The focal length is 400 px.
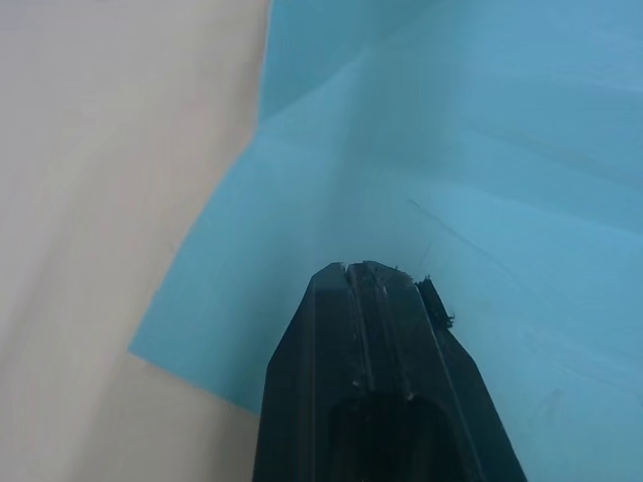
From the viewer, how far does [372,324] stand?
0.215 ft

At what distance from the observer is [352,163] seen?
0.372 feet

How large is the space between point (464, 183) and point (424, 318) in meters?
0.05

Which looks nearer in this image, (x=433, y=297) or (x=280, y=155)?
(x=433, y=297)

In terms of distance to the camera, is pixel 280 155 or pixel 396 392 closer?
pixel 396 392

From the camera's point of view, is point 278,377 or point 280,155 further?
point 280,155

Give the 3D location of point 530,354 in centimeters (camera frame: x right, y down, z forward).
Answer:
(4.4, 2.4, 8.4)

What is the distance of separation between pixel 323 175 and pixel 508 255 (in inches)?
2.06

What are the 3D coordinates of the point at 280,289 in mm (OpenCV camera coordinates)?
(-10, 12, 98)

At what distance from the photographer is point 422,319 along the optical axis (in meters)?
0.07

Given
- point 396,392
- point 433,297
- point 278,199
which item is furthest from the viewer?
point 278,199

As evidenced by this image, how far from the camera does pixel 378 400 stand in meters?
0.06

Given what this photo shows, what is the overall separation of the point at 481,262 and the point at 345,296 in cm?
4.2

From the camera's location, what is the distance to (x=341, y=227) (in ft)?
0.35

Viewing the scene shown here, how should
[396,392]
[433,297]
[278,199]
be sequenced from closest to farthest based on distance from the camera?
[396,392] → [433,297] → [278,199]

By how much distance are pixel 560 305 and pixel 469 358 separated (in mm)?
38

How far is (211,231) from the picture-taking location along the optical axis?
0.365 ft

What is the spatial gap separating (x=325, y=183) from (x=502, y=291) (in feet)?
0.17

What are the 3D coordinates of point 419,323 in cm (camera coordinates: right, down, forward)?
(1.6, 1.4, 6.6)

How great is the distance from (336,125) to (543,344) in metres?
0.08

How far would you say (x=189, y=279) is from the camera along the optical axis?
0.349 ft

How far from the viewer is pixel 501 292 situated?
0.300ft

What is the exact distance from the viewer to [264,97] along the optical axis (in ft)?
0.42
